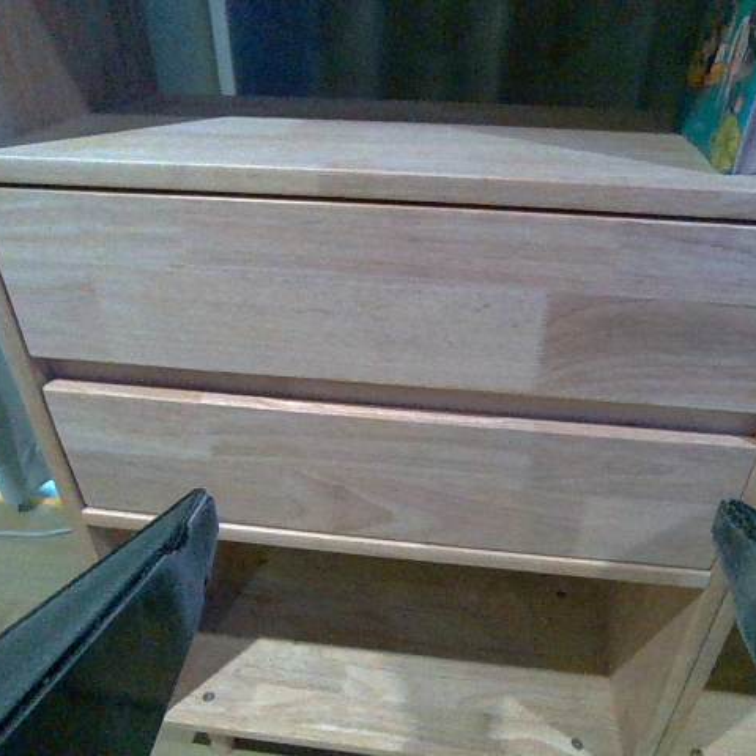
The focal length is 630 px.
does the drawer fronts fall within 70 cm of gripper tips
Yes.
